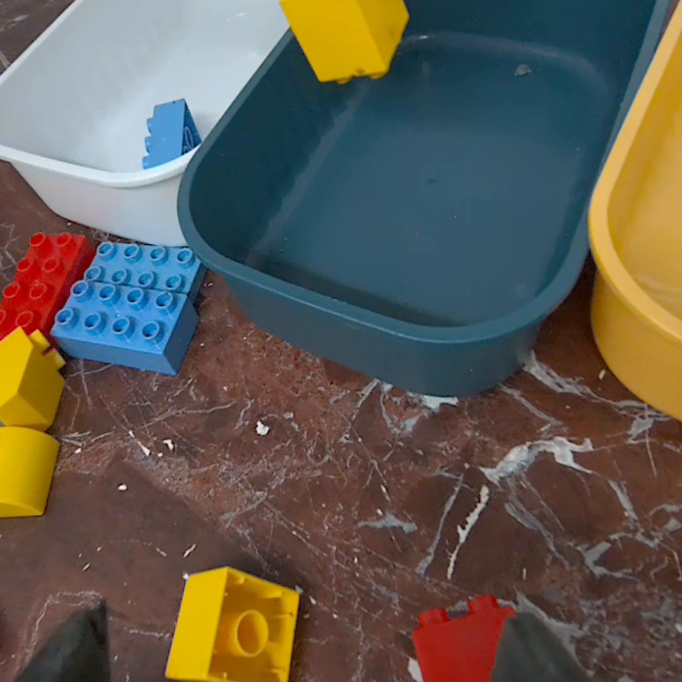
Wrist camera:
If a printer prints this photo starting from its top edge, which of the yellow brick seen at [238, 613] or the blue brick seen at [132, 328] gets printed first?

the blue brick

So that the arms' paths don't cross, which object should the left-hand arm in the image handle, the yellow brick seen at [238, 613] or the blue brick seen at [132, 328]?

the blue brick

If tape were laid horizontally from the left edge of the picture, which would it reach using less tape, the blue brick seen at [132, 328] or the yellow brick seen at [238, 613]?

the blue brick

